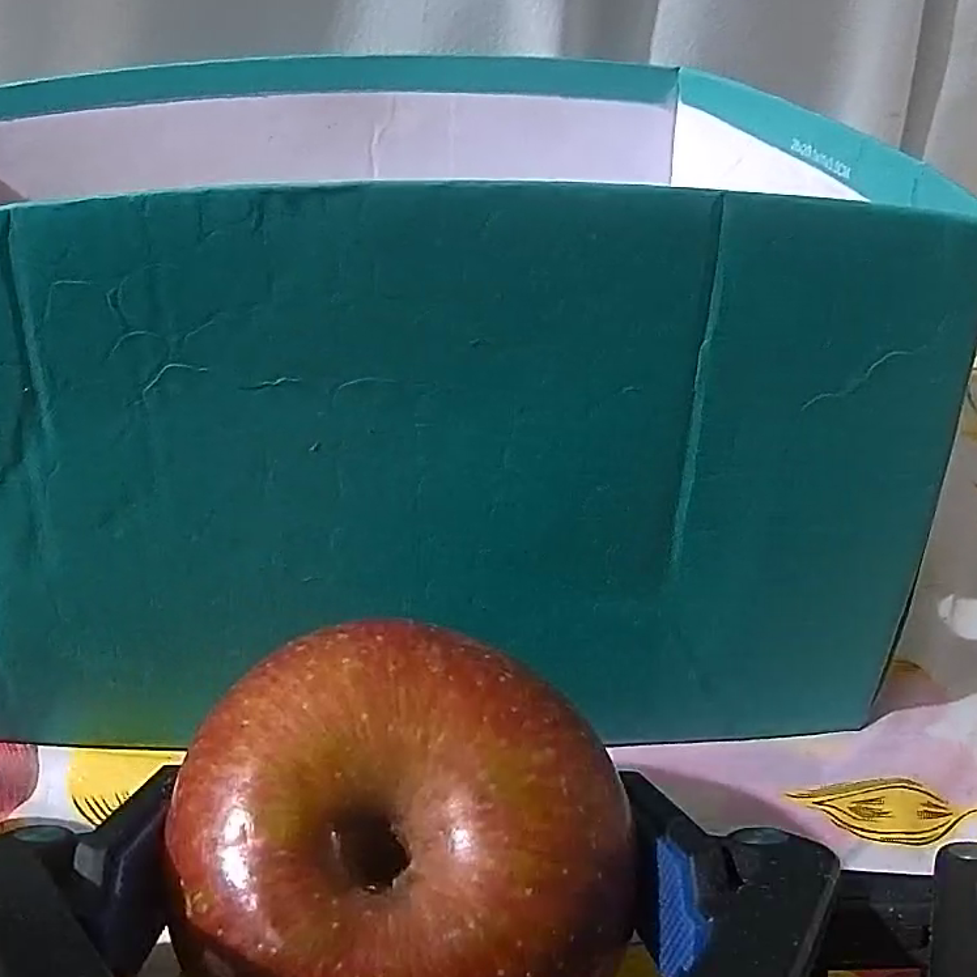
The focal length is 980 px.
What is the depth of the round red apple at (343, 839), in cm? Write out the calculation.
Physical size ≈ 5.3 cm
Opposite edges: (165, 839), (632, 839)
Size in the image = 632 - 165 = 467 px
Depth = focal length · physical size / size in the image = 980 · 5.3 / 467 = 11.1 cm
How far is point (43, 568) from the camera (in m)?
0.162
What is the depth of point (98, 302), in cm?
13.4
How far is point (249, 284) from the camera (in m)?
0.133
